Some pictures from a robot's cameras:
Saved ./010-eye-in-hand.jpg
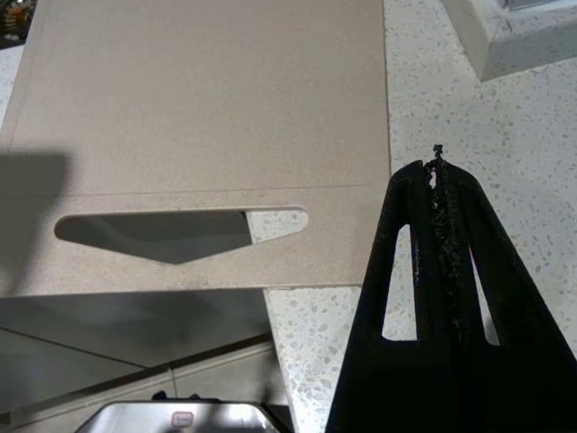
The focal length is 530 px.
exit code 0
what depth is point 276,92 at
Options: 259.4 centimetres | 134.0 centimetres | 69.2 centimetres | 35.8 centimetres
35.8 centimetres

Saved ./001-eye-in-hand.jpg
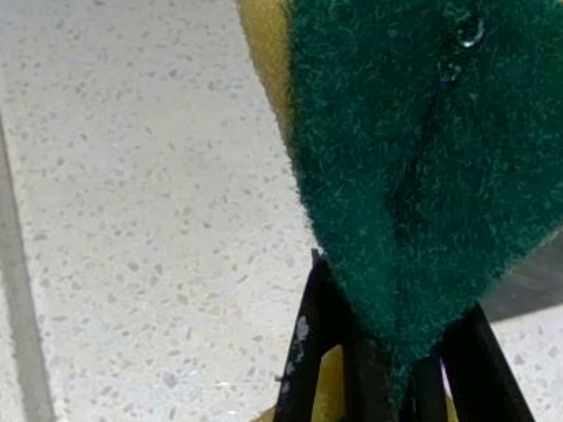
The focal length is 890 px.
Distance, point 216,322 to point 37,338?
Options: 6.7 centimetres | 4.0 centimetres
6.7 centimetres

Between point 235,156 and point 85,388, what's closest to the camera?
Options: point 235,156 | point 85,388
point 85,388

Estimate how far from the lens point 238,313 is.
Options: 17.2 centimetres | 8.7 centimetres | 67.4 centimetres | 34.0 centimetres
34.0 centimetres

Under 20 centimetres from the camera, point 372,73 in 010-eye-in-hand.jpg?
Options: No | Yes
No

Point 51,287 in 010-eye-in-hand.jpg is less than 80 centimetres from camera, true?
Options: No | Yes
Yes

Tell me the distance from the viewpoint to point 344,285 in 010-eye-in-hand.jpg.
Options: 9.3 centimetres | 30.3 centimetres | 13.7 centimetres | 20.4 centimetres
30.3 centimetres

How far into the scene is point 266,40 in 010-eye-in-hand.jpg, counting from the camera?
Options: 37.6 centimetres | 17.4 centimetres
37.6 centimetres

